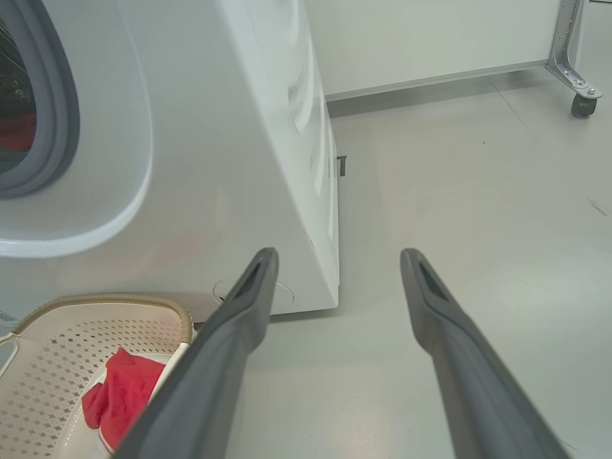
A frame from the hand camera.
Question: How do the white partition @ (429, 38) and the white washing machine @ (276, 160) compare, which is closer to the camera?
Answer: white washing machine

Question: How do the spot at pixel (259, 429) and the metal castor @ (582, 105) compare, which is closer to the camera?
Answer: spot at pixel (259, 429)

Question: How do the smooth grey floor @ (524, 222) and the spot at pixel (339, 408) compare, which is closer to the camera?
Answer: spot at pixel (339, 408)

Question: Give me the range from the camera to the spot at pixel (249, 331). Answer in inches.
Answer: 3.1

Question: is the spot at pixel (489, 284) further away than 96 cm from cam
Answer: No.

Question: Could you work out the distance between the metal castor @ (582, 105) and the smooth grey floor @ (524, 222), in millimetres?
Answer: 370

